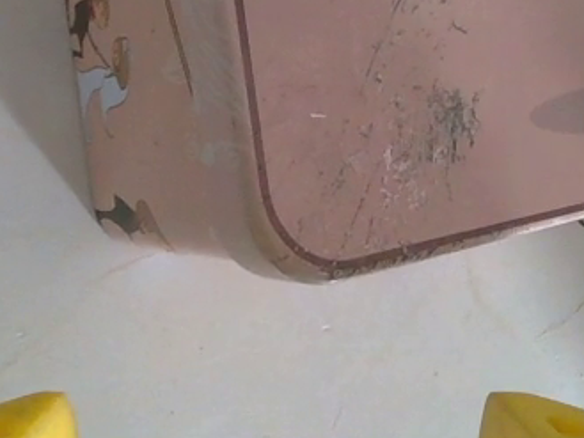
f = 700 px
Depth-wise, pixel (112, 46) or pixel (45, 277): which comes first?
pixel (112, 46)
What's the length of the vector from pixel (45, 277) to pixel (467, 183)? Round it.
roughly 10 cm
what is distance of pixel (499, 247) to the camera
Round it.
roughly 25 cm
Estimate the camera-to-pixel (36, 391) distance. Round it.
roughly 17 cm
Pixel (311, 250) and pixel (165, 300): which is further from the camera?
pixel (165, 300)
